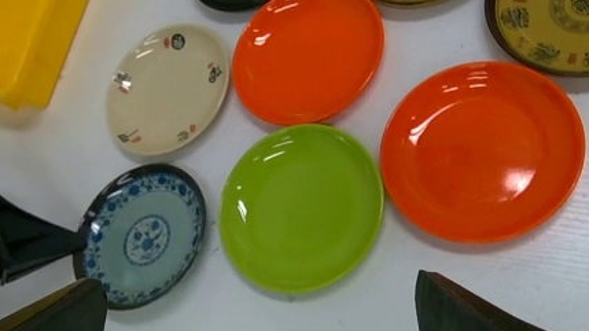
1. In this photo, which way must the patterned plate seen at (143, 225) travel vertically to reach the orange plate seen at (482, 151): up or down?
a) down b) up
b)
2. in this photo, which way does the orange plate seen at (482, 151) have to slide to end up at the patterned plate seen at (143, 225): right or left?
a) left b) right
a)
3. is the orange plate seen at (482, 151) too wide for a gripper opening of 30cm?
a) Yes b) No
b)
